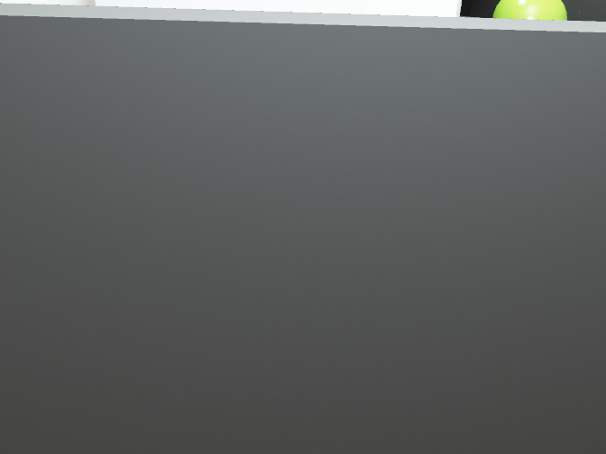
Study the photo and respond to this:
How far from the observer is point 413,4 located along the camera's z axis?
0.544m

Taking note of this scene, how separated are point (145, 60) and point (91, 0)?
0.555 metres

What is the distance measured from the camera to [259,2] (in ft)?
1.901

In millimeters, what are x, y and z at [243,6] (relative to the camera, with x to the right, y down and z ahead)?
(-43, -159, 584)

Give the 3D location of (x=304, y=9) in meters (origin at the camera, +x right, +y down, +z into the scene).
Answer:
(0.001, -0.153, 0.570)

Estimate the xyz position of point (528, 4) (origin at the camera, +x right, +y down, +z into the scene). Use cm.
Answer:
(20.7, -20.5, 74.9)

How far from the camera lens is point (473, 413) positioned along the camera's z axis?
271mm

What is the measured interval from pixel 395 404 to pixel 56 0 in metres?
0.574

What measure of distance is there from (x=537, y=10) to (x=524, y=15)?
1.2 centimetres

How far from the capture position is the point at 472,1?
2.739ft

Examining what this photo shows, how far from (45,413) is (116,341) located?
3.2 cm

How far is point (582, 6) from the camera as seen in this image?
80.3 centimetres

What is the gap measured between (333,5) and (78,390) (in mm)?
391

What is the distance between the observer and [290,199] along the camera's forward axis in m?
0.227

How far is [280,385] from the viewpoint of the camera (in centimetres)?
25.2

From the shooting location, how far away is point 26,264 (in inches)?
8.66

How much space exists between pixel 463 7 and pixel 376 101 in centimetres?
61.4

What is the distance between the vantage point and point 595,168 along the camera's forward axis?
0.242m
